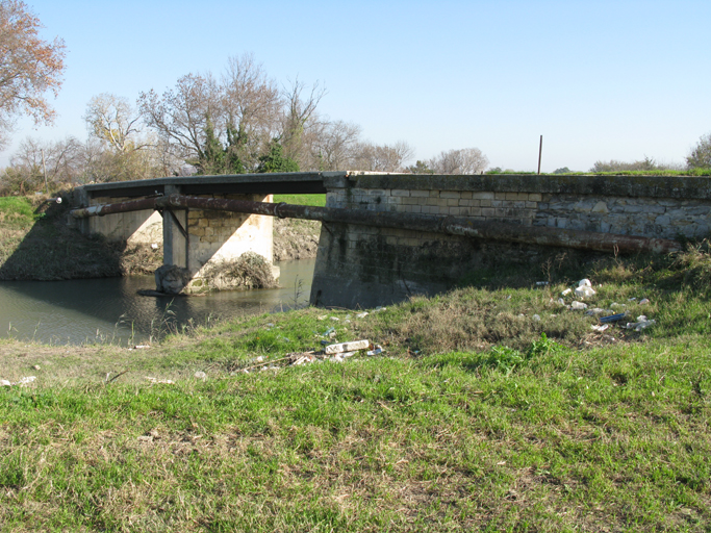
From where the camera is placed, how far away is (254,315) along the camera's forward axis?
1054cm

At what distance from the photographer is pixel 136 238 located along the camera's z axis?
2477cm

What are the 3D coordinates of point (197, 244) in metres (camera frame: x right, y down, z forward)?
(-5.63, -0.80, 18.80)

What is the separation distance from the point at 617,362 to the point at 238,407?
10.7ft

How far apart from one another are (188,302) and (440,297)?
36.0ft

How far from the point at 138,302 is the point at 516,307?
43.8 feet

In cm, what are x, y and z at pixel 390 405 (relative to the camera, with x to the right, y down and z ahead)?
(28, 108, 412)

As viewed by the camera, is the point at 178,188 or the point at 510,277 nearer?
the point at 510,277

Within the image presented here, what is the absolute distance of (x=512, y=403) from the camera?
4070 millimetres

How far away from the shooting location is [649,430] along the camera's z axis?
11.8 ft

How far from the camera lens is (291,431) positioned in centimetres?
370

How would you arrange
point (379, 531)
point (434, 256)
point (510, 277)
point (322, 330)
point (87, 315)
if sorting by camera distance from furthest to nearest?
1. point (87, 315)
2. point (434, 256)
3. point (510, 277)
4. point (322, 330)
5. point (379, 531)

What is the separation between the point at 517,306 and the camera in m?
7.33

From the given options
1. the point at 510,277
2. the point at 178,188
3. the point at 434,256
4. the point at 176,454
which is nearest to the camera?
the point at 176,454

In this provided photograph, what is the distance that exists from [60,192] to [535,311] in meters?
27.6

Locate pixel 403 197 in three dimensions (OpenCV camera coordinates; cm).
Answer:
(106, -153, 1166)

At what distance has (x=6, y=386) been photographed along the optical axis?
4848 millimetres

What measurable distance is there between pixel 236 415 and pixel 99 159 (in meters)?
43.5

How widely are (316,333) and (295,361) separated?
1638 mm

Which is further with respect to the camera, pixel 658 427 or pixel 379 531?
pixel 658 427

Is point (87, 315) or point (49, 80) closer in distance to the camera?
point (87, 315)

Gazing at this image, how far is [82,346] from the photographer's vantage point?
28.2 ft

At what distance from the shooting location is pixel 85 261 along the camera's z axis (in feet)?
73.7
